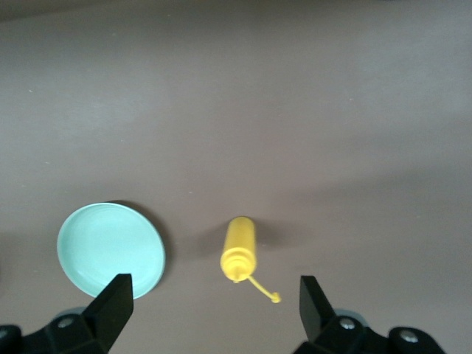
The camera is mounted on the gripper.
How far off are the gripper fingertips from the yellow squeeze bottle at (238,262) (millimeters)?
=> 221mm.
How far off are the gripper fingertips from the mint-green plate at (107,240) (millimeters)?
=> 444mm.
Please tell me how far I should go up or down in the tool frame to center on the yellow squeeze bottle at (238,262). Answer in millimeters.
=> Down 76mm.
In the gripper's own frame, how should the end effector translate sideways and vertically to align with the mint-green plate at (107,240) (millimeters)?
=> Left 232mm, then down 100mm.
